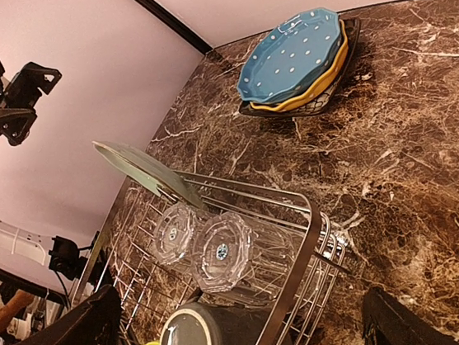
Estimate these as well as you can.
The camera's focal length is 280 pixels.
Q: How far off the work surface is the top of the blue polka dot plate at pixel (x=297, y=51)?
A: Around 6.1 cm.
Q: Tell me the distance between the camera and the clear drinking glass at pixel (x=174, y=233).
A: Around 27.0 cm.
